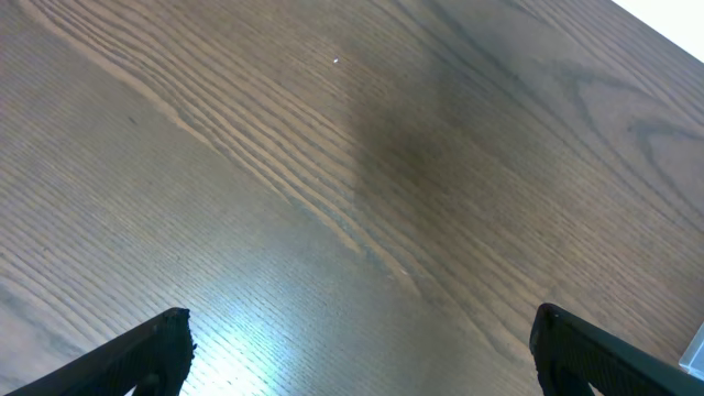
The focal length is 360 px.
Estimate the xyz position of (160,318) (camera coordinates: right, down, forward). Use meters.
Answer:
(-0.047, 0.029, 0.085)

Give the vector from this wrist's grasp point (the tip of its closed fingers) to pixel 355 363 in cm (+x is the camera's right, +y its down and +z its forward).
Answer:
(0.2, 10.2, 19.9)

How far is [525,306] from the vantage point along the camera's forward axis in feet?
1.020

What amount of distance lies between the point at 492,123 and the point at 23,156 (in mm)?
406

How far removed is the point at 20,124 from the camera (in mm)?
297

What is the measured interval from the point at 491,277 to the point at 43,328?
368 mm

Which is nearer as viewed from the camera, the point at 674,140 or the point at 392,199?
the point at 392,199

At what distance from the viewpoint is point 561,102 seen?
1.111ft

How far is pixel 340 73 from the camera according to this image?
325 mm

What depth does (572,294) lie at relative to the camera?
1.036 ft

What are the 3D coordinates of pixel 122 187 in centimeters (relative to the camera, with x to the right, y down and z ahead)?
(-19.4, -1.0, 29.7)

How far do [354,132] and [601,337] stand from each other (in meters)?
0.266

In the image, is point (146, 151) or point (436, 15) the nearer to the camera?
point (146, 151)

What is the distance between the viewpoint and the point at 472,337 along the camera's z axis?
0.304 meters

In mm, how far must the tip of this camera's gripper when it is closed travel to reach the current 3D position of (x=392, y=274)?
215

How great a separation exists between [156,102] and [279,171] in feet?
0.404

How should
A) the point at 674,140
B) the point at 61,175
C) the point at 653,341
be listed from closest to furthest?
the point at 61,175 < the point at 653,341 < the point at 674,140

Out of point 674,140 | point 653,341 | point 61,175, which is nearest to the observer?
point 61,175

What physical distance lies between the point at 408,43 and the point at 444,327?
25.8 cm

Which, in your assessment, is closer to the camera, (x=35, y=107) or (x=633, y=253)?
(x=35, y=107)

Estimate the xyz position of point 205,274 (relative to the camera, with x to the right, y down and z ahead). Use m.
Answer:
(-0.123, 0.062, 0.294)

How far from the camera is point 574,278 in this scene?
0.318m

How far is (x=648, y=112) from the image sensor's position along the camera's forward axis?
0.345 meters

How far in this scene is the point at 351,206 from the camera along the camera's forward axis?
1.018ft

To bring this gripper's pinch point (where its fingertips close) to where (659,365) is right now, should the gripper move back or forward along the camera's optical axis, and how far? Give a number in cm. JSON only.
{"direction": "back", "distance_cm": 3.3}

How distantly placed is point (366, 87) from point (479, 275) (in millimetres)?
195

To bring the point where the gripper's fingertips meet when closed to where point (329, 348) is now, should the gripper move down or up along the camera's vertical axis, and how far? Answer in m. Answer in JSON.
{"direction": "down", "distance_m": 0.089}
